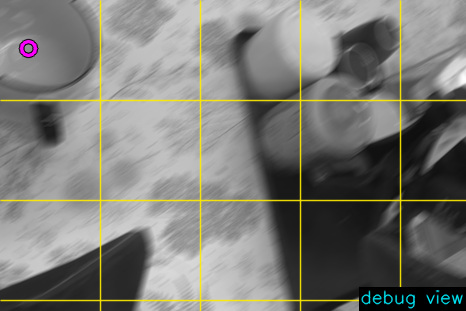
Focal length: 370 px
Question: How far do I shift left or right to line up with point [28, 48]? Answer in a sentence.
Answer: My estimate is 20.9 centimetres to the left.

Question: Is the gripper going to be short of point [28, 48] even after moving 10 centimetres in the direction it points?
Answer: yes

